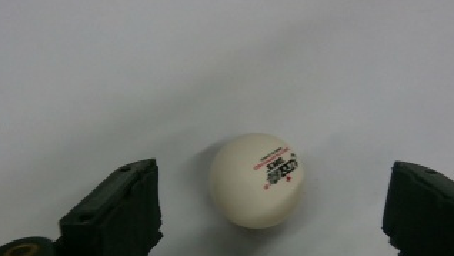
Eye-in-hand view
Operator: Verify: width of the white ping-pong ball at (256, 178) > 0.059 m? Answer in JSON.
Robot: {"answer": false}
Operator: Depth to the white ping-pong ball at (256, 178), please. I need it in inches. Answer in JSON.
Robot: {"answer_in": 4.4}
